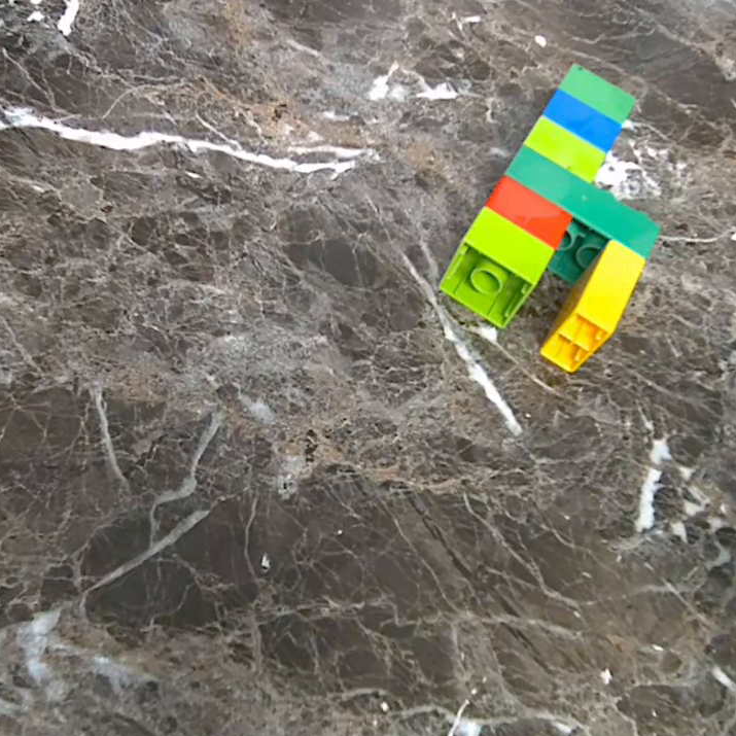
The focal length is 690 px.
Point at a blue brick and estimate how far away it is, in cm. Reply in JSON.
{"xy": [568, 113], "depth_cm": 29.5}
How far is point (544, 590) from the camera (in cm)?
24.3
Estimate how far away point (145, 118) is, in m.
0.303
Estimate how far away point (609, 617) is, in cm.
24.2
